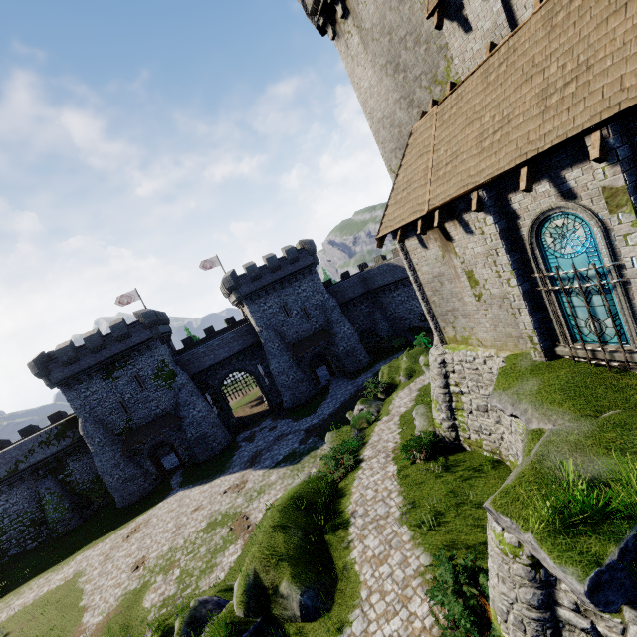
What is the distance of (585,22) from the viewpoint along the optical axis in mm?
6539

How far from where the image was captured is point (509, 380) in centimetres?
968

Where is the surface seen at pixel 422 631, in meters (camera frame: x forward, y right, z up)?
(8.54, 2.79, -8.39)

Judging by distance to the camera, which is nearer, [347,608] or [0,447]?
[347,608]

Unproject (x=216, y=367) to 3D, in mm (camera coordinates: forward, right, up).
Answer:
(39031, -12502, -6038)

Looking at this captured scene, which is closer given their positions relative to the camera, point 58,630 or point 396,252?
point 58,630

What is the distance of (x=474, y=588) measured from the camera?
26.0ft

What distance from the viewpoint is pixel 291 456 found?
86.1 feet

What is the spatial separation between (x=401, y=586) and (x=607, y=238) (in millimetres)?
11165

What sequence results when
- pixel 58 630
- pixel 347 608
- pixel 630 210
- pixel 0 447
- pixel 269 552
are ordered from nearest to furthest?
1. pixel 630 210
2. pixel 347 608
3. pixel 269 552
4. pixel 58 630
5. pixel 0 447

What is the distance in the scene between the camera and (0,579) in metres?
29.0

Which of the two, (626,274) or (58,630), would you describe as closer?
(626,274)

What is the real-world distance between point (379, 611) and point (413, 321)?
3443 cm

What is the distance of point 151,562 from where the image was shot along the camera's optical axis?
21266 mm

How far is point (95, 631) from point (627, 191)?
2930 centimetres

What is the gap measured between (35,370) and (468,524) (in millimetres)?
37272

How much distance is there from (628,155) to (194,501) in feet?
105

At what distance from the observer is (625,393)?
7621 millimetres

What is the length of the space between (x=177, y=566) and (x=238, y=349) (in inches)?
898

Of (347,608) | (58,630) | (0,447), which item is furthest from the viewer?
(0,447)

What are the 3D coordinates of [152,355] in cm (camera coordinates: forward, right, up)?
(3391, -1764, -397)

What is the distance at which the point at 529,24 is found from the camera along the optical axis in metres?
7.83

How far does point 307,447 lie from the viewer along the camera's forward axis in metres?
26.4
